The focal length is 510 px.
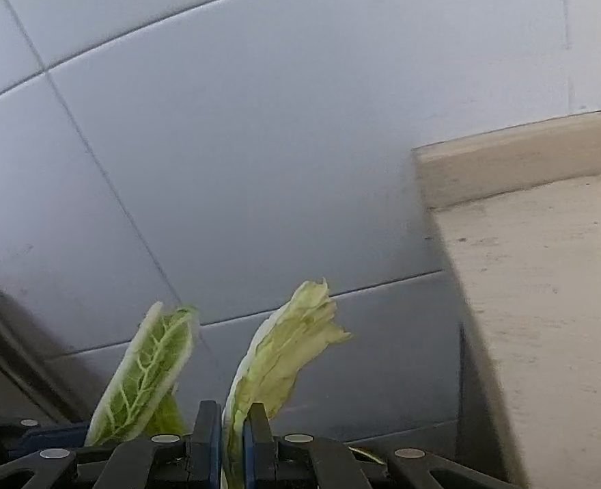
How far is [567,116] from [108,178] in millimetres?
321

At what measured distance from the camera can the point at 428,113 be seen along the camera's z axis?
1.040ft

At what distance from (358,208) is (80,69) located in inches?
8.15

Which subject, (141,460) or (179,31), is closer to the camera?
(141,460)

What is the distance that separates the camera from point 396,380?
19.22 inches

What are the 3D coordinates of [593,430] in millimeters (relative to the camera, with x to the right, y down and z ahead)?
(140, 80, 199)

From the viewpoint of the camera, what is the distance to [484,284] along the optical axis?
0.284 m

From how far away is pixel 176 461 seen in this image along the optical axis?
0.307 feet

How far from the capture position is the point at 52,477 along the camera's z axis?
0.071 meters

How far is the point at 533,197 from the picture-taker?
32.6cm

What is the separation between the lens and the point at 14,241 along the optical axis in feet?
1.165

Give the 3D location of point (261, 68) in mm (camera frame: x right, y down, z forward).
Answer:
(-21, -105, 292)

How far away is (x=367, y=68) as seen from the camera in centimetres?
29.6

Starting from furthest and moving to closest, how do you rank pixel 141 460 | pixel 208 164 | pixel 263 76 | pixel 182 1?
1. pixel 208 164
2. pixel 263 76
3. pixel 182 1
4. pixel 141 460

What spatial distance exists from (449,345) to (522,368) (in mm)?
227

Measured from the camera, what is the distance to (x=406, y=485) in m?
0.079

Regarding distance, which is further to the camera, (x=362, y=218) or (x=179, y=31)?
(x=362, y=218)

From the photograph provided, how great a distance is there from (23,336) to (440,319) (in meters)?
0.382

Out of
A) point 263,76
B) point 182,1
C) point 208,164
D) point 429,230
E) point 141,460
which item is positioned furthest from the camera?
point 429,230

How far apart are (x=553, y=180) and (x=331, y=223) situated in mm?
166

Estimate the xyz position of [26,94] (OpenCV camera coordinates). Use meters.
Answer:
(-0.170, -0.101, 0.284)

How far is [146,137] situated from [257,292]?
15.5 cm

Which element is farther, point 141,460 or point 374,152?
point 374,152
